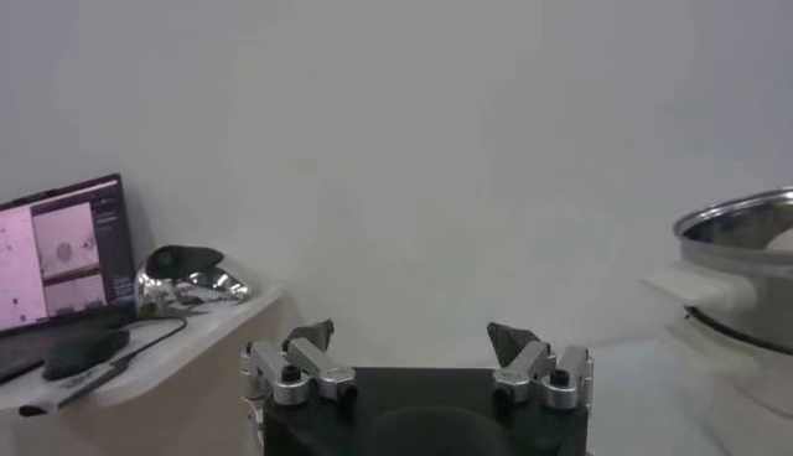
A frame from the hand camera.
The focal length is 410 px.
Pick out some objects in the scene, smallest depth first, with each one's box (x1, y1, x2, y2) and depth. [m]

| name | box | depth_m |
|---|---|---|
| shiny silver object | [674, 187, 793, 347] | 0.419 |
| black computer mouse | [42, 330, 130, 380] | 0.451 |
| shiny silver object | [134, 252, 252, 315] | 0.660 |
| laptop | [0, 175, 136, 384] | 0.738 |

